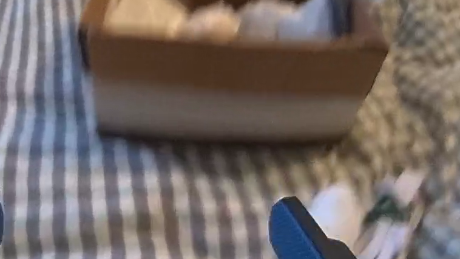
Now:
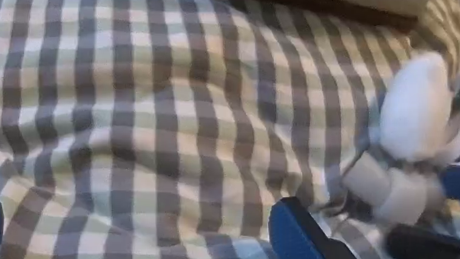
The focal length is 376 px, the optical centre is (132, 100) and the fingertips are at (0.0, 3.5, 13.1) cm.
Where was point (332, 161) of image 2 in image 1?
out of view
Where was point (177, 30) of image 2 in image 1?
[126, 194]
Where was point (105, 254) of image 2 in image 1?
out of view
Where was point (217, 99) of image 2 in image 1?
[158, 246]
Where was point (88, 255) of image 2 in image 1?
out of view
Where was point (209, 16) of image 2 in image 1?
[152, 178]
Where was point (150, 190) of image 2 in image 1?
out of view
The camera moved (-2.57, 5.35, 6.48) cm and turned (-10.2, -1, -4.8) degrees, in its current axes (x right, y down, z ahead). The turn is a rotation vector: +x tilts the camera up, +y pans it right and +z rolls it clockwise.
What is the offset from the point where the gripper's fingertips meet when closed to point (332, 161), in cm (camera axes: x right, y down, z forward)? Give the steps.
Match in image 1: out of view, so can't triangulate
Depth by eye ≈ 16.7 cm
Right of the camera ≈ 10.0 cm
Down from the camera ≈ 3.1 cm
From the fingertips = (right, down, depth) - fingertips = (10.0, 3.1, 16.7) - (0.0, 3.5, 13.1) = (10.0, -0.4, 3.6) cm
Between the fingers? no
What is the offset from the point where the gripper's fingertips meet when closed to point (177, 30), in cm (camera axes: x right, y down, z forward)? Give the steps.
Match in image 1: (126, 194)
Lens distortion: small
Without the rotation = (126, 194) rotated by (10.2, 1, 4.8) degrees = (128, 125)
Disparity in y = 125 - 30 = 95 px
Pixels from centre = 125 - 100 = 25 px
Depth = (focal length · move down - pixels from centre · move ahead) / disparity = (376 · 5.35 - 25 · 6.48) / 95 = (2011.6 - 162) / 95 = 1849.6 / 95 = 19.5 cm
Right of the camera = (x - centre x) · depth / focal length = (177 - 132) · 19.5 / 376 = 2.3 cm
Down from the camera = (y - centre y) · depth / focal length = (30 - 100) · 19.5 / 376 = -3.6 cm
From the fingertips = (right, down, depth) - fingertips = (2.3, -3.6, 19.5) - (0.0, 3.5, 13.1) = (2.3, -7.1, 6.4) cm
Between the fingers? no
